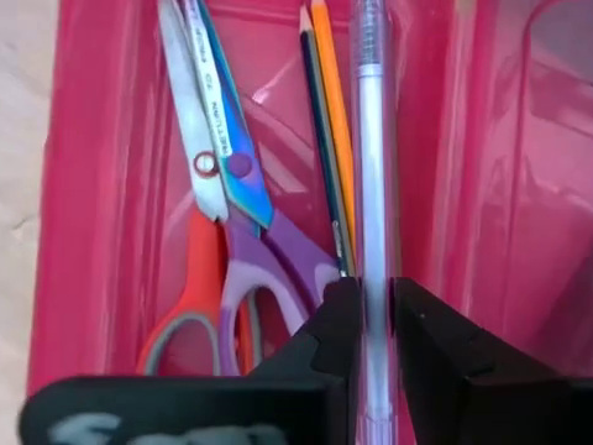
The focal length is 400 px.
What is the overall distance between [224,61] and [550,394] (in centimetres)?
17.2

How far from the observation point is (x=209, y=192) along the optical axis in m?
0.172

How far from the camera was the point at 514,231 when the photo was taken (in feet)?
0.595

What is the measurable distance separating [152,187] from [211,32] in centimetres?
7.1

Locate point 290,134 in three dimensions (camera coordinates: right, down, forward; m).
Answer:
(-0.002, -0.039, 0.180)

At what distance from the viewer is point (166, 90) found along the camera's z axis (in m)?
0.182

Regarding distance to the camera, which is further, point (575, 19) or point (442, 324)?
point (575, 19)

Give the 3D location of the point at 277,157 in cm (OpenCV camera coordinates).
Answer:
(-0.8, -2.9, 17.9)

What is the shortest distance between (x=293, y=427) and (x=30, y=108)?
0.197 metres

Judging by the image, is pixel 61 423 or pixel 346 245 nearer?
pixel 61 423

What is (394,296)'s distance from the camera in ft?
0.314

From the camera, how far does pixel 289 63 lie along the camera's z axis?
181mm

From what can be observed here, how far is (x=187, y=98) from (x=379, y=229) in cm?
11.2

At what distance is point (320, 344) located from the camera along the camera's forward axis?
68 millimetres

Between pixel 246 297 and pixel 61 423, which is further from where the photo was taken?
pixel 246 297

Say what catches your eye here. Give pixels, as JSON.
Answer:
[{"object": "translucent purple pen", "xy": [366, 147]}]

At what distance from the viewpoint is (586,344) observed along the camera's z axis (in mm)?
183

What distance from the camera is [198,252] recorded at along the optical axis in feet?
0.564
